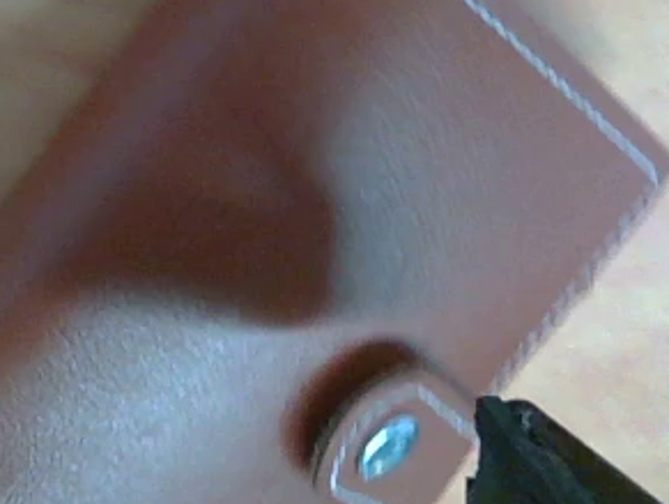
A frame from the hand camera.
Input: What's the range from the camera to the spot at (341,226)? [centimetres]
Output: about 10.6 cm
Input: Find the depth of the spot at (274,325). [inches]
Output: about 4.2 in
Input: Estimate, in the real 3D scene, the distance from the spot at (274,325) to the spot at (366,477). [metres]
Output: about 0.027 m
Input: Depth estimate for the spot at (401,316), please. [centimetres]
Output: about 11.5 cm
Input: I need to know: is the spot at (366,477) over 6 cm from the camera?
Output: yes
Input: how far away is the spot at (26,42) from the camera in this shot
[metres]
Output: about 0.092 m
